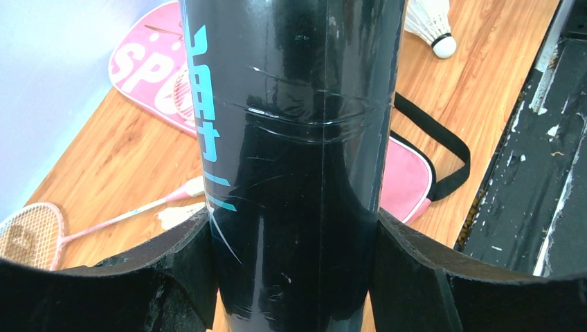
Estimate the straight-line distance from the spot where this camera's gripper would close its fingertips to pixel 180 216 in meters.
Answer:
0.290

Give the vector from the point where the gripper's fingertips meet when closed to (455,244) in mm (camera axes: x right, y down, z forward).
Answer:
(167, 62, 164)

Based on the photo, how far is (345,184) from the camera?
3.39 inches

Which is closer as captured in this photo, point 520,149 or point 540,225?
point 540,225

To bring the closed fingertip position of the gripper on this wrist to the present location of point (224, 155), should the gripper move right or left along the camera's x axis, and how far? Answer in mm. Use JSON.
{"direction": "left", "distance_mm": 20}

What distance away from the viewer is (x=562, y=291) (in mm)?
40

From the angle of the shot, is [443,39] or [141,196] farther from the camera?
[141,196]

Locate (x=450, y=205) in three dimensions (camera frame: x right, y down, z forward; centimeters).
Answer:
(16.7, 4.0, 33.0)

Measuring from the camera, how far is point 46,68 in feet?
1.828

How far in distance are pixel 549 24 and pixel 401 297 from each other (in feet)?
1.491

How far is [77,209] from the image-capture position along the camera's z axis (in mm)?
528

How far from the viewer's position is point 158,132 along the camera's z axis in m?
0.534

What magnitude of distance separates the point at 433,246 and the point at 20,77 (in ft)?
2.369

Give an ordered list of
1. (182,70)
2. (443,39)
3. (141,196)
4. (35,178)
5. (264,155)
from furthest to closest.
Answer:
(35,178)
(182,70)
(141,196)
(443,39)
(264,155)

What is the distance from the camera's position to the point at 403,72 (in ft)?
1.353

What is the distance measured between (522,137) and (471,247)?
0.139 meters

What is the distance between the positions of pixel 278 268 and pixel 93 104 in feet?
2.339

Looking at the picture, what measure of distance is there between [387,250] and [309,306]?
32 millimetres

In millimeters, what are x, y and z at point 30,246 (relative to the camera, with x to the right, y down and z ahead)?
(-473, 137, 520)

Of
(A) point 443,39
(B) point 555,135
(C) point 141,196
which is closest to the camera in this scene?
(B) point 555,135

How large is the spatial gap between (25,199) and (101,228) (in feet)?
0.814

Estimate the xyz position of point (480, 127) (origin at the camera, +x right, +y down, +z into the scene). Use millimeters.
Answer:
(213, -49, 350)

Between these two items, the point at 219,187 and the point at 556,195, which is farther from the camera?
the point at 556,195

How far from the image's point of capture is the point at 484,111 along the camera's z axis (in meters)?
0.355

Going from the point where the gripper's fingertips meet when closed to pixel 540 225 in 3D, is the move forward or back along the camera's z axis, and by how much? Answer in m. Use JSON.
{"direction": "forward", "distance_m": 0.145}

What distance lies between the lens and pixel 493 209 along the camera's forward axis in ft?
1.030

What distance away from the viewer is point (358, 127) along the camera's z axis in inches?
3.18
